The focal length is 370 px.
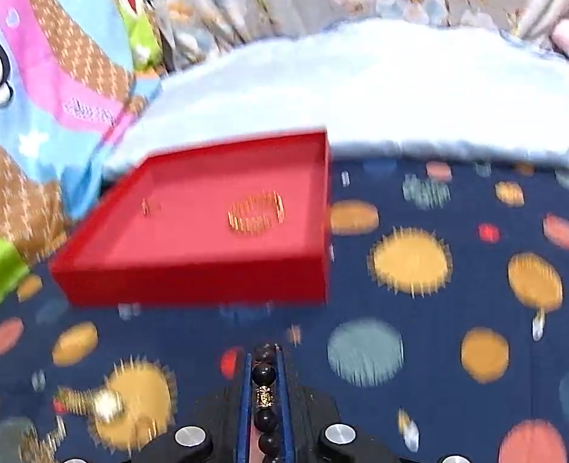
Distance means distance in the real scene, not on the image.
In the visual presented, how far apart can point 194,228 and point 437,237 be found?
242 millimetres

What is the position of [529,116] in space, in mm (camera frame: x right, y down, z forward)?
(369, -182, 462)

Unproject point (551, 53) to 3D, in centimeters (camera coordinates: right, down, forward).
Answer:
(79.9, -55.8, 82.5)

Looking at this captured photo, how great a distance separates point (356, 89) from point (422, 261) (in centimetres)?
42.0

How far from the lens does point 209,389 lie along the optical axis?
22.4 cm

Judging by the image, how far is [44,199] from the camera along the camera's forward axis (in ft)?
1.519

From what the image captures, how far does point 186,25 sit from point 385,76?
0.782 metres

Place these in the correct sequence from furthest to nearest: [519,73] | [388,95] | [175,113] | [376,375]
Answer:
[519,73] > [175,113] > [388,95] > [376,375]

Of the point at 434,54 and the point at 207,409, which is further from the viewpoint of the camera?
the point at 434,54

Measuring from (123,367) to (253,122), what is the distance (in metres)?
0.399

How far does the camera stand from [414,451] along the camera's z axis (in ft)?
0.555

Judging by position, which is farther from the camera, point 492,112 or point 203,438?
point 492,112

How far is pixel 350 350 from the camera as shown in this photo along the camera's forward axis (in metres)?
0.234

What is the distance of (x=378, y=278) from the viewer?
0.284 metres

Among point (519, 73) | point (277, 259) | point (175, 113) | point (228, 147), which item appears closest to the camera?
point (277, 259)

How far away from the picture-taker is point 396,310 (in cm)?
25.5

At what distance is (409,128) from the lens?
44.3 centimetres

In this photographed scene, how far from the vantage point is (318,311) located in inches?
10.48

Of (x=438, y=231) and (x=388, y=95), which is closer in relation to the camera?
(x=438, y=231)

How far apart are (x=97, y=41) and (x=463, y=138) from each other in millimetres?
759

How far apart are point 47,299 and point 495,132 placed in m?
0.561

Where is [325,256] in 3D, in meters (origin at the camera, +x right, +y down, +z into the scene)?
(0.028, 0.017, 0.255)

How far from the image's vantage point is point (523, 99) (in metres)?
0.537
